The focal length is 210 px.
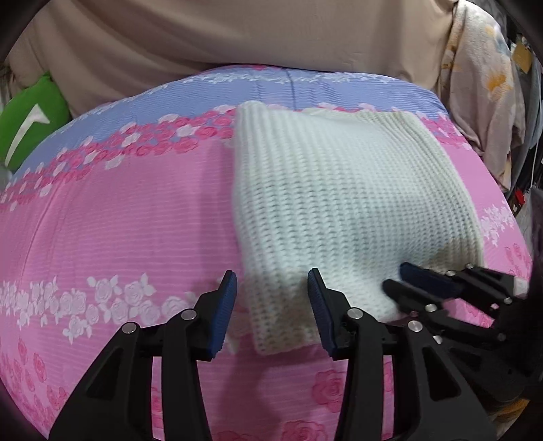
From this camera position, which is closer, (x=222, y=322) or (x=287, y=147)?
(x=222, y=322)

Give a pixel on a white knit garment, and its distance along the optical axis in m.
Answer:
[339,190], 0.145 m

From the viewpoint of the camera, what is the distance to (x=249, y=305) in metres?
0.14

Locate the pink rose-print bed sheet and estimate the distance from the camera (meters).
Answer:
(118,220), 0.200 meters

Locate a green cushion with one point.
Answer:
[30, 118]

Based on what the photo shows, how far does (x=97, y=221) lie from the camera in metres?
0.20

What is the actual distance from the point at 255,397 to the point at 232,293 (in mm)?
94

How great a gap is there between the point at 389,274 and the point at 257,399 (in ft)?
0.47

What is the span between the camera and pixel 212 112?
12.80 inches

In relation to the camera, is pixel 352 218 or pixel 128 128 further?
pixel 128 128

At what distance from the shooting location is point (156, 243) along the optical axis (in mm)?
188

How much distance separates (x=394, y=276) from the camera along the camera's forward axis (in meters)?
0.14

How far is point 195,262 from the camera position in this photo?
0.18m

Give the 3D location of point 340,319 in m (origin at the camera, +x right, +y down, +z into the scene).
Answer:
(0.029, 0.040, 0.076)

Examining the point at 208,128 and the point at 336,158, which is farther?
the point at 208,128

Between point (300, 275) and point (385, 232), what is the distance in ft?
0.24

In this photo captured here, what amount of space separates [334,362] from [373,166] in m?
0.17

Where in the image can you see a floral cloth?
[482,85]

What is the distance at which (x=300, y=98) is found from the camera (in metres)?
0.36

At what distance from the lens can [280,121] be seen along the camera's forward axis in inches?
7.33

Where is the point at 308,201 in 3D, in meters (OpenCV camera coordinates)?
(0.026, -0.014, 0.144)
